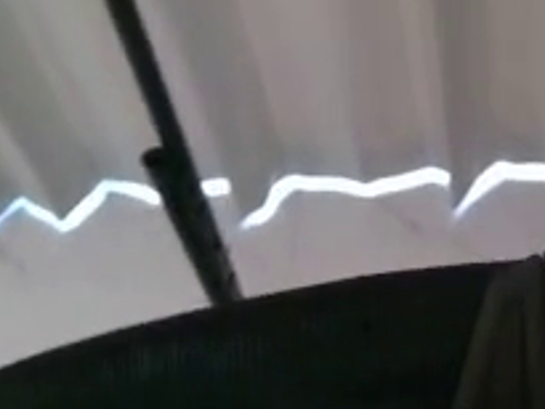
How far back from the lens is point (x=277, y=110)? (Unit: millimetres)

1738

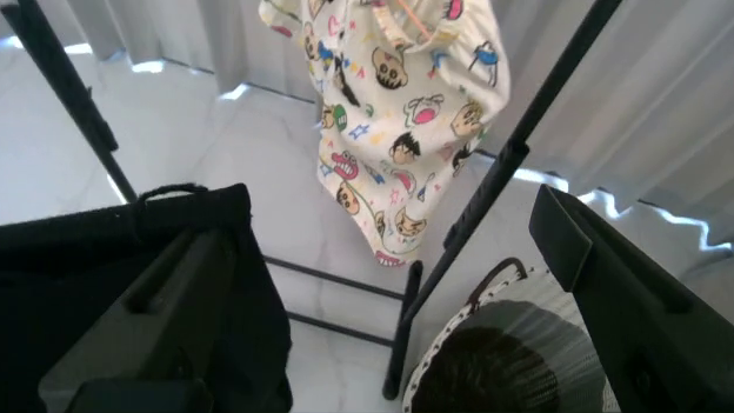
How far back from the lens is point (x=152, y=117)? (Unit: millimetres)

1413

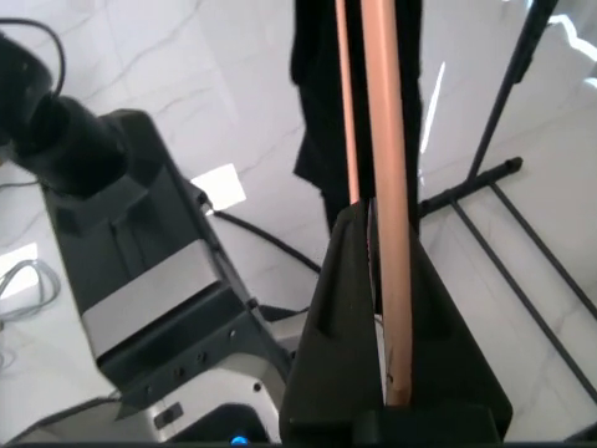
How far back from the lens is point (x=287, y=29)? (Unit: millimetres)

1659

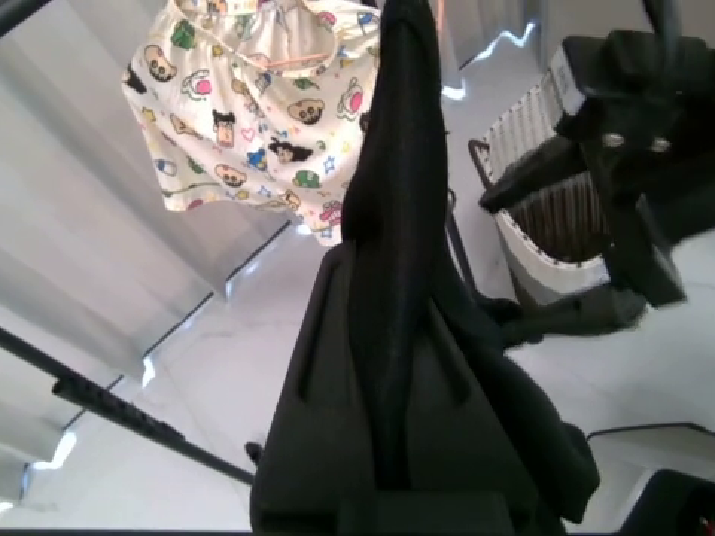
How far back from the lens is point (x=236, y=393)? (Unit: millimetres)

1461

